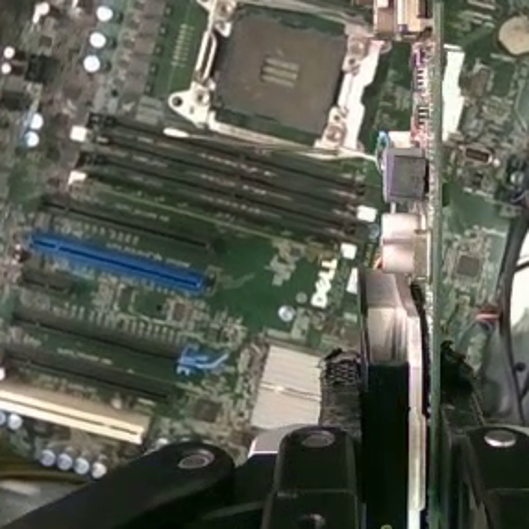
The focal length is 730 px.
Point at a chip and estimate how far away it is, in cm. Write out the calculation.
Location: (278, 73)
Opposite edges: (219, 59), (336, 87)
Span in the image = √((336 − 219)² + (87 − 59)²) = 120 px
Physical span ≈ 6.2 cm
Depth = focal length × physical span ÷ span in the image = 730 × 6.2 ÷ 120 = 37.7 cm
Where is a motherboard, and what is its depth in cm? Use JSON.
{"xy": [171, 95], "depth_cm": 37.5}
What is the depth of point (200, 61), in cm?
37.2
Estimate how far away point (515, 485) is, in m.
0.093
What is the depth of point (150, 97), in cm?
37.4
